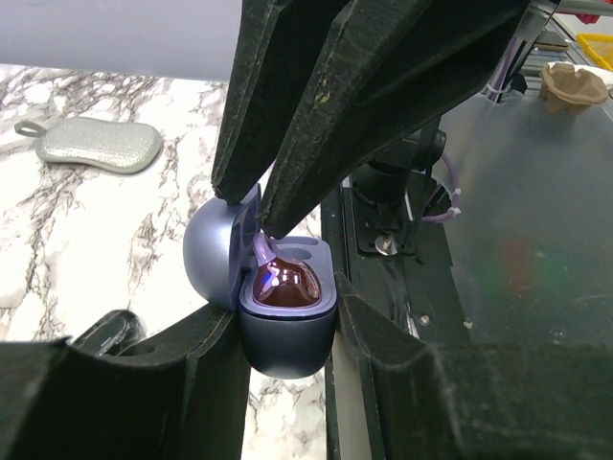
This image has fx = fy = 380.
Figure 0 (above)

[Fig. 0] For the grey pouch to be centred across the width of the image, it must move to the right.
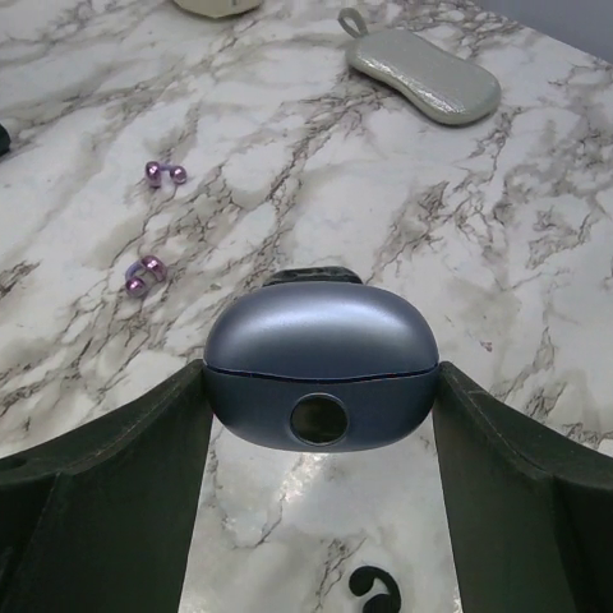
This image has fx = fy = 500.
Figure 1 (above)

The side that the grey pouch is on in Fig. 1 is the right.
